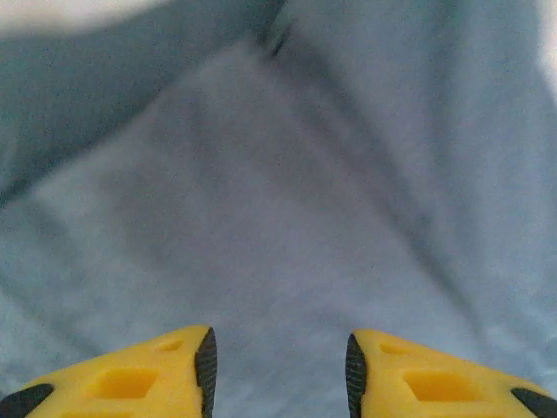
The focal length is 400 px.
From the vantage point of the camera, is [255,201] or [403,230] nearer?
[255,201]

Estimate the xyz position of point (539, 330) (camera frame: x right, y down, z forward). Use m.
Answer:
(0.158, 0.074, 0.237)

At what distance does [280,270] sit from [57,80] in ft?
0.34

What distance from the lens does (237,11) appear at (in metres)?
0.14

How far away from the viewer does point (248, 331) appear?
0.16m

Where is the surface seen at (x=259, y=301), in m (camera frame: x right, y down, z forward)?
(-0.008, 0.037, 0.159)

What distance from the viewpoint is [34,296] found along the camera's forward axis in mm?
127

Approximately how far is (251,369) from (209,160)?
0.287 feet

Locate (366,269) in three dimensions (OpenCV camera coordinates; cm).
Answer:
(3.9, 2.7, 17.7)

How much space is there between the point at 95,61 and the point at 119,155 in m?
0.03

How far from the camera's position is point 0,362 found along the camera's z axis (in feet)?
0.41

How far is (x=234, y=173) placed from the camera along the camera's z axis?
0.15 metres

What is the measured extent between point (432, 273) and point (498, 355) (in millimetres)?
80

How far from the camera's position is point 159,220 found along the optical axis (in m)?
0.14

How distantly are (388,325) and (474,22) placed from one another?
0.15 m

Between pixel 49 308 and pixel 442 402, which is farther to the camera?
pixel 49 308

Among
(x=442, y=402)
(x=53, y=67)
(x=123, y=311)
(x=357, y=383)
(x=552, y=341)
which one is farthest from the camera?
(x=552, y=341)

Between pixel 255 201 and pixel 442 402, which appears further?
pixel 255 201

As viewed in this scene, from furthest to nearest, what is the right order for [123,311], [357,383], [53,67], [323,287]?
[323,287] > [123,311] > [53,67] > [357,383]

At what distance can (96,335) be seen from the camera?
0.448 feet

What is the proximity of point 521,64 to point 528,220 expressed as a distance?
0.08 meters

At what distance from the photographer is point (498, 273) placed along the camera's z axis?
0.699 ft

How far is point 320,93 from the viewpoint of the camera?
0.504 feet
